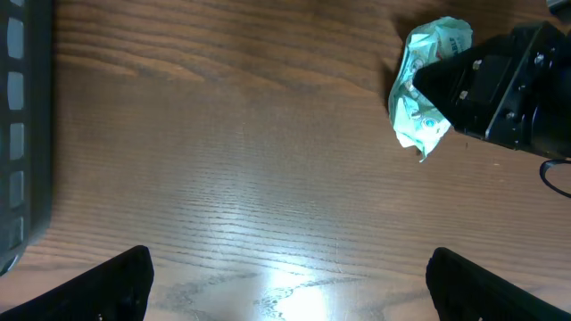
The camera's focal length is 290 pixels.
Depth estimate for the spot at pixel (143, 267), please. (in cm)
About 9.5 cm from the camera.
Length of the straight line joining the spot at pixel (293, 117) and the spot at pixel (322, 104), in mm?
Around 30 mm, point to point.
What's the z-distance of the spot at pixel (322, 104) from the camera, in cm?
Around 27.2 cm.
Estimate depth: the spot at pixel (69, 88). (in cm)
25.9 cm, roughly.
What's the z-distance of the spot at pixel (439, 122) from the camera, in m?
Depth: 0.245 m.
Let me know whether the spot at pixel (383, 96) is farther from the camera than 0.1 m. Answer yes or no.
Yes
